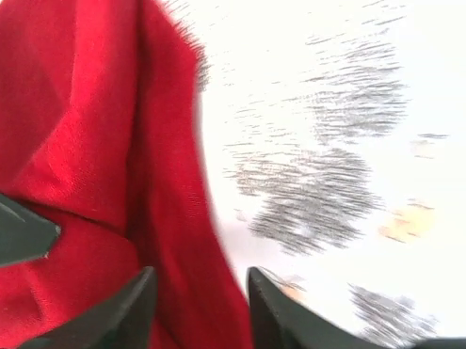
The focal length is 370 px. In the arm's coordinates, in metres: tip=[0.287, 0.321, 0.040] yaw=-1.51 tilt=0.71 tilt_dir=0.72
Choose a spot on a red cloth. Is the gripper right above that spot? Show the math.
Red cloth: pixel (45, 65)
Where the gripper would land: (225, 254)
Offset right in the image ~ -0.083 m
Offset up in the image ~ 0.082 m
Image right, in the arm's axes = (cos(yaw), sin(yaw)) = (cos(-1.51), sin(-1.51)) = (0.061, -0.998)
Image up, in the arm's axes = (-sin(yaw), cos(yaw)) = (0.998, 0.061)
Move = offset right * image right + offset up * image up = -0.083 * (0.061, -0.998) + 0.082 * (0.998, 0.061) = (0.077, 0.088) m
New position = tip + move = (0.287, 0.321) + (0.077, 0.088) = (0.364, 0.409) m
Length of the move = sqrt(0.077**2 + 0.088**2) = 0.117 m
Lined up (within 0.02 m)? 0.117 >= 0.02, so no
